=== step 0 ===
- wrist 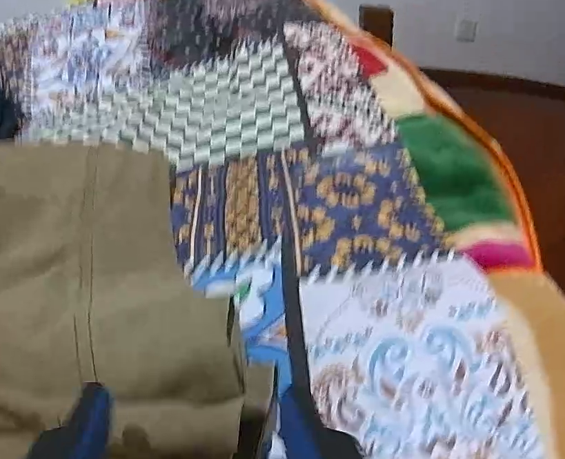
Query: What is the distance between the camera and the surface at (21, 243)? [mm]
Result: 236
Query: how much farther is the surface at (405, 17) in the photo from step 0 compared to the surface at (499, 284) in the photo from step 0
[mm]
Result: 1214
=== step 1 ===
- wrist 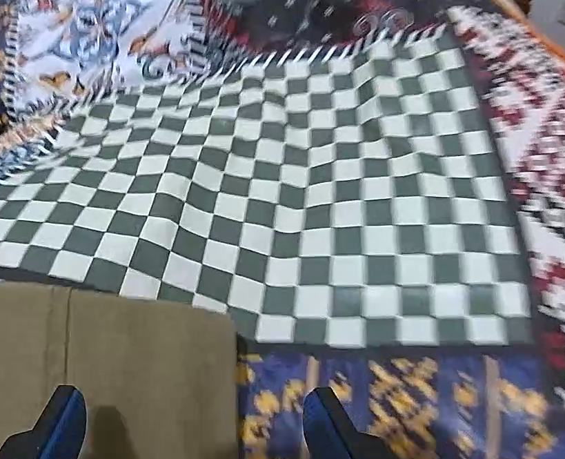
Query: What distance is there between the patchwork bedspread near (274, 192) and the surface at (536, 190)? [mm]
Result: 136
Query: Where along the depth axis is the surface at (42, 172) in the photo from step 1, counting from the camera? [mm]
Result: 200
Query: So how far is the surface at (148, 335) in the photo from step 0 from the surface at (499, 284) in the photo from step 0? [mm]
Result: 181
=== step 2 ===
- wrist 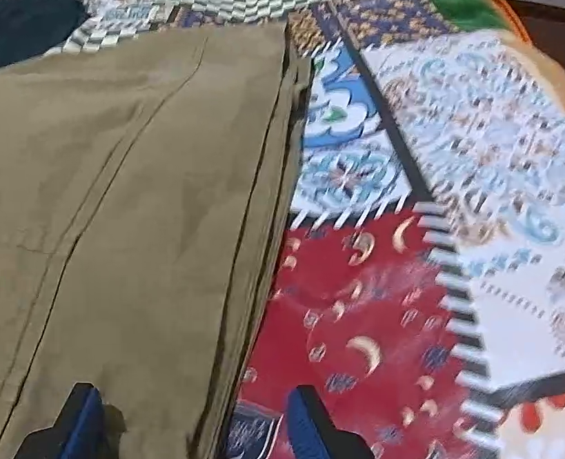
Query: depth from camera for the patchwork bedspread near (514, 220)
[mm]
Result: 164
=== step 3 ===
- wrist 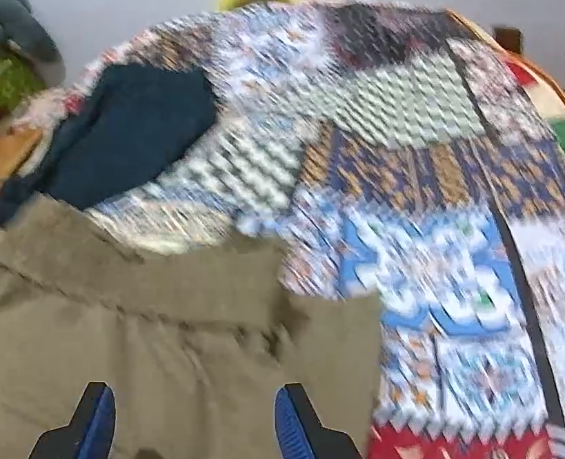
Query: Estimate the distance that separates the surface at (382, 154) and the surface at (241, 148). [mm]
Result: 153
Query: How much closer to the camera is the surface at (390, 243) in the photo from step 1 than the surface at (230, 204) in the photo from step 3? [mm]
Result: 145
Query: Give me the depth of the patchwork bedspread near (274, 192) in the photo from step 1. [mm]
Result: 218
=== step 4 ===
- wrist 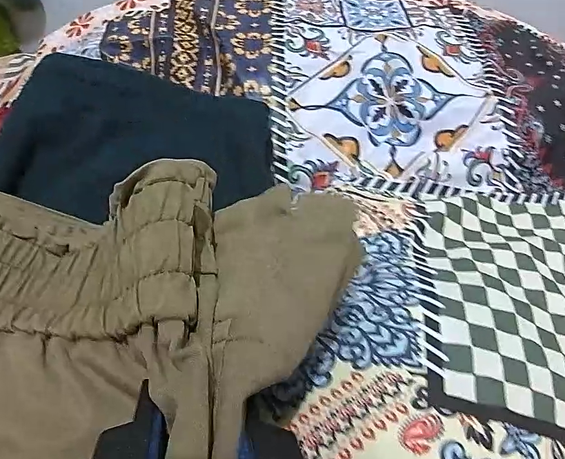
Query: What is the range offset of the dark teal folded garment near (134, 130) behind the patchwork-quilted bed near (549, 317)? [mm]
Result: 55
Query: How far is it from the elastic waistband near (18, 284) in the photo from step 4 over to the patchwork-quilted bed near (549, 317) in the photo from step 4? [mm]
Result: 260
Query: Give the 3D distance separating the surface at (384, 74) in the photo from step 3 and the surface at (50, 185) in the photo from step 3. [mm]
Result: 482
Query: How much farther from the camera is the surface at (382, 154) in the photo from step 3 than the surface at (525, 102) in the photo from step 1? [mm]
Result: 238
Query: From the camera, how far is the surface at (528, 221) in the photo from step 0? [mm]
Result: 288
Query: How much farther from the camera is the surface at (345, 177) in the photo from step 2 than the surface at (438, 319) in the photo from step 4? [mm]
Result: 52
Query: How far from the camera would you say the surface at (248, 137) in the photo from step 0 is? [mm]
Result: 388
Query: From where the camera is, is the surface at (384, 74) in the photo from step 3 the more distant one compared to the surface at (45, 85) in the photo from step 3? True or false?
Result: false
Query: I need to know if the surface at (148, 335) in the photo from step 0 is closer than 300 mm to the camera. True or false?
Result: true
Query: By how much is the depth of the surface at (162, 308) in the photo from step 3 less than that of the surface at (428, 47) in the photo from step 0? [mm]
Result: 1336
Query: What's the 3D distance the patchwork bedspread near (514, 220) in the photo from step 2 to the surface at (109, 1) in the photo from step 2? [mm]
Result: 680
